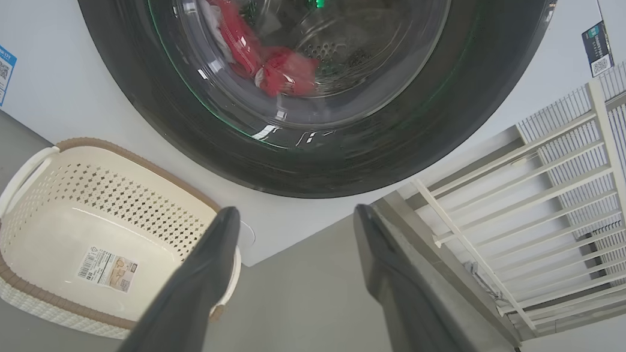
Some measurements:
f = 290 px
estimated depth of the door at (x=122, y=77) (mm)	333
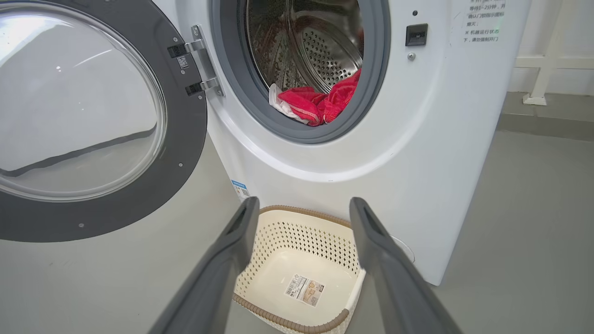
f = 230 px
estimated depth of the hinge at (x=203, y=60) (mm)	485
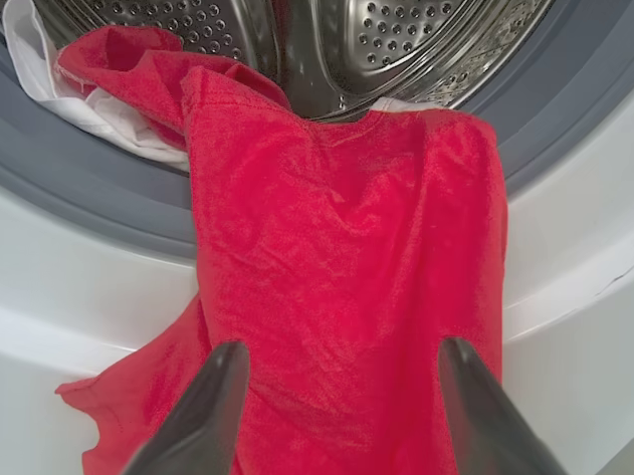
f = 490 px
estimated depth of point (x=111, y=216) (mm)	230
